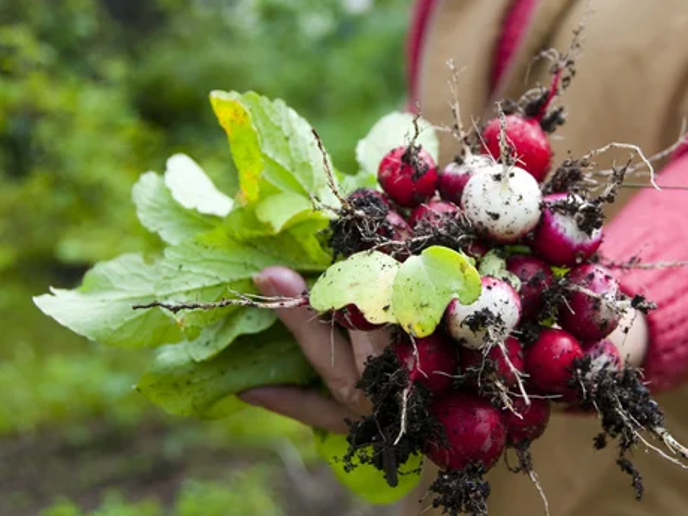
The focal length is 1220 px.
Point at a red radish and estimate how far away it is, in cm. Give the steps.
Pixel: (467, 431)
Opposite edges: (458, 392), (473, 462)
Size in pixels = √((473 - 458)² + (462 - 392)²) = 72 px
Actual size ≈ 2.6 cm
Distance from the camera = focal length × actual size / size in pixels = 1220 × 2.6 / 72 = 44.1 cm
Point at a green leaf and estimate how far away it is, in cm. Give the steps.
Pixel: (175, 283)
Opposite edges: (59, 322), (319, 244)
Size in pixels = √((319 - 59)² + (322 - 244)²) = 271 px
Actual size ≈ 11.4 cm
Distance from the camera = focal length × actual size / size in pixels = 1220 × 11.4 / 271 = 51.3 cm
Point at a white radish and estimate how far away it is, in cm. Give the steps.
Pixel: (503, 202)
Opposite edges: (465, 186), (539, 219)
Size in pixels = √((539 - 465)² + (219 - 186)²) = 81 px
Actual size ≈ 3.0 cm
Distance from the camera = focal length × actual size / size in pixels = 1220 × 3.0 / 81 = 45.2 cm
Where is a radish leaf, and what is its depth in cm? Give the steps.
Pixel: (223, 374)
Opposite edges: (141, 392), (304, 356)
Size in pixels = √((304 - 141)² + (392 - 356)²) = 167 px
Actual size ≈ 7.2 cm
Distance from the camera = focal length × actual size / size in pixels = 1220 × 7.2 / 167 = 52.6 cm
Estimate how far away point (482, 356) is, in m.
0.438
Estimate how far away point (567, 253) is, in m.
0.453
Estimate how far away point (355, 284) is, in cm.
42.5
